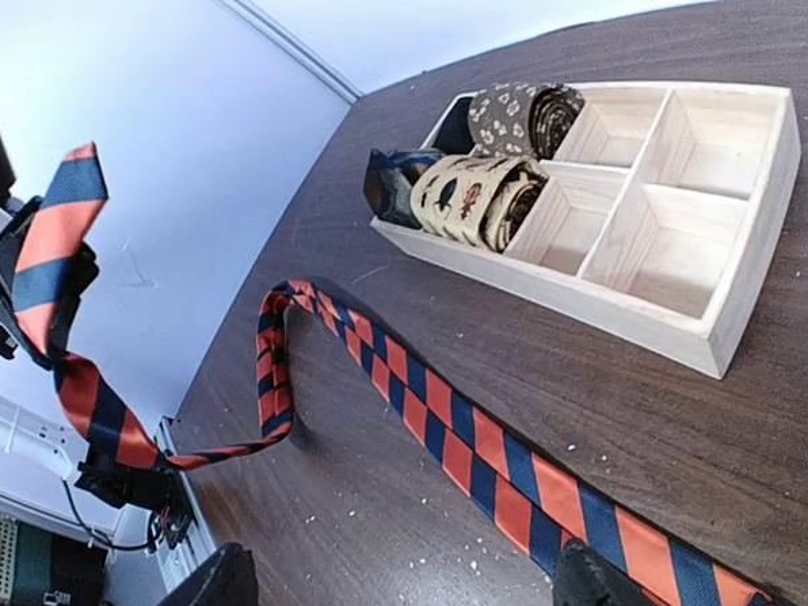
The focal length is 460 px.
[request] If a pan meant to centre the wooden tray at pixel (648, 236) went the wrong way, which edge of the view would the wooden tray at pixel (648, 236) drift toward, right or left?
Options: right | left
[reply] right
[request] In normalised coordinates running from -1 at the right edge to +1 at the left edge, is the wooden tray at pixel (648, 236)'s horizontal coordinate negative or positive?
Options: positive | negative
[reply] negative
